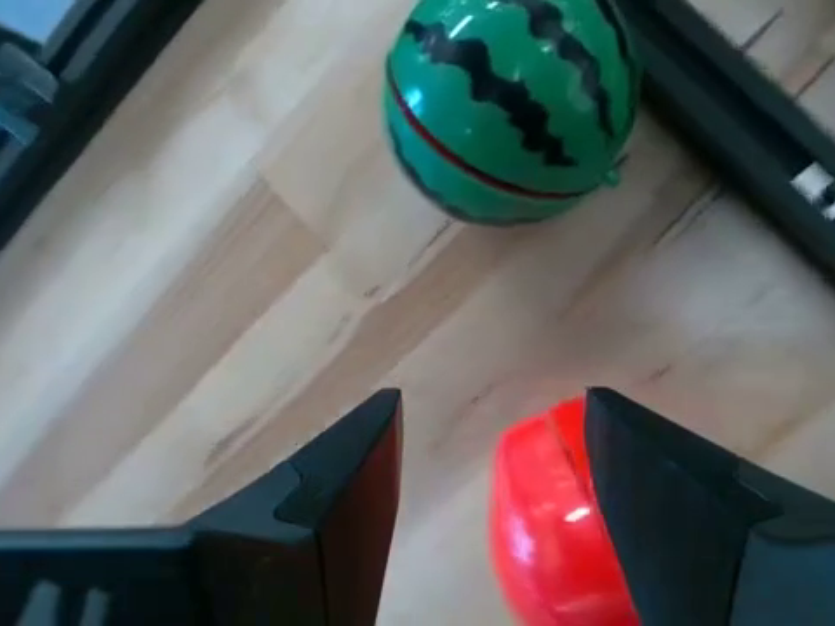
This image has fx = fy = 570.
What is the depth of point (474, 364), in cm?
17.8
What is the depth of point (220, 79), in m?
0.198
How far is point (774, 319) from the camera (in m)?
0.156
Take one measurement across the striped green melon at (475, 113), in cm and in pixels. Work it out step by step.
True span ≈ 5.7 cm
Edges: (383, 113), (635, 113)
Apparent span = 635 − 383 = 252 px
